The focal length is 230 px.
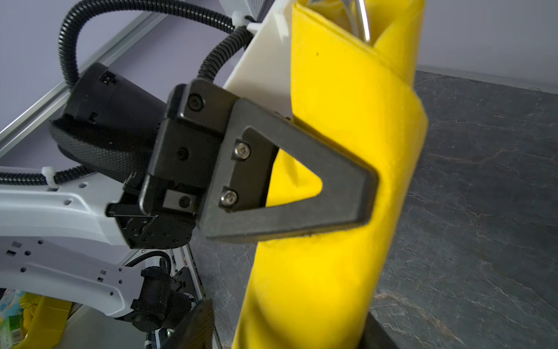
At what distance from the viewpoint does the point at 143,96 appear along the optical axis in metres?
0.17

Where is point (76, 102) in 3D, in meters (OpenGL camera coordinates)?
(-0.127, 0.042, -0.147)

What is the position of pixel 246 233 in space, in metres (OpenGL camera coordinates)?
(-0.013, -0.022, -0.095)

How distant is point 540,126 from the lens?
385 millimetres

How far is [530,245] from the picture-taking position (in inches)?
12.15

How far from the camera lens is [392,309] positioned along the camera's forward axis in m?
0.34

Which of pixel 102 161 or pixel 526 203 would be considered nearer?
pixel 102 161

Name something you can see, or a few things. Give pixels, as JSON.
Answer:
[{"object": "utensils", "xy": [356, 9]}]

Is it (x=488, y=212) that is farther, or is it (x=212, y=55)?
(x=488, y=212)

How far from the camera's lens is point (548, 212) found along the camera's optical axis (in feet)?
1.05

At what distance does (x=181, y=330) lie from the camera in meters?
0.08

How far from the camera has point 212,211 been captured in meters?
0.11

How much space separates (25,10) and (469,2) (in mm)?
812

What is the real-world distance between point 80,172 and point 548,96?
2.225 feet

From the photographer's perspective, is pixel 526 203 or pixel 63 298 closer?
pixel 63 298

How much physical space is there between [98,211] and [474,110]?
1.985 ft

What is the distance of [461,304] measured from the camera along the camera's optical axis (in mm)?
305

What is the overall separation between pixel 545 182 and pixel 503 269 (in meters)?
0.14
